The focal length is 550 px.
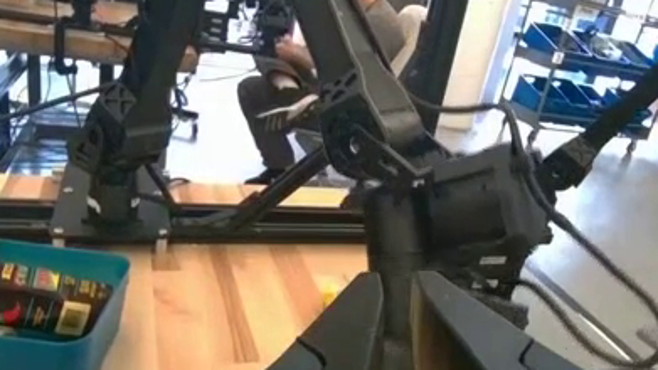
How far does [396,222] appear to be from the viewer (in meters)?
0.38

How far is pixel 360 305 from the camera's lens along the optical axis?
87 mm

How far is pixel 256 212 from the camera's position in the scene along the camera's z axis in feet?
2.26

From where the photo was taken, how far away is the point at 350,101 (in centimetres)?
38.9

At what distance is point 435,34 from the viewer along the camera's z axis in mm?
655

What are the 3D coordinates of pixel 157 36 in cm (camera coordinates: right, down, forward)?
(-15.9, -13.9, 51.9)

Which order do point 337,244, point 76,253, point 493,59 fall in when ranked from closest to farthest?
1. point 76,253
2. point 337,244
3. point 493,59

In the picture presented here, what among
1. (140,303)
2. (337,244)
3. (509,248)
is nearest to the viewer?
(509,248)

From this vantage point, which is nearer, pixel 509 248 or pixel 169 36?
pixel 509 248

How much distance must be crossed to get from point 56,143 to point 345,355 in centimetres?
305.2

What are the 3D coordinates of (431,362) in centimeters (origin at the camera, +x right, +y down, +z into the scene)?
(1.7, 2.9, 8.8)

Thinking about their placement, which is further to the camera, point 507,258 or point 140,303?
point 140,303

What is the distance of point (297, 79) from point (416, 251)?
194.4 centimetres

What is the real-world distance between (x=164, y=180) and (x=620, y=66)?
188.82 inches

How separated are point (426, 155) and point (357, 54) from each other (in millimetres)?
89

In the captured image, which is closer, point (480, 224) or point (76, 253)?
point (480, 224)

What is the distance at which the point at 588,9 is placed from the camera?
4.40 metres

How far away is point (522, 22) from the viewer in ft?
14.32

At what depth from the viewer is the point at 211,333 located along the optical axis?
520 mm

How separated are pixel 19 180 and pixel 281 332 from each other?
1.442 ft

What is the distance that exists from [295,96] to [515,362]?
223.6cm

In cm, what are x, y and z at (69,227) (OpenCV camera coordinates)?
(-28.4, 4.7, 60.8)

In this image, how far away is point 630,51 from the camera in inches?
179.47
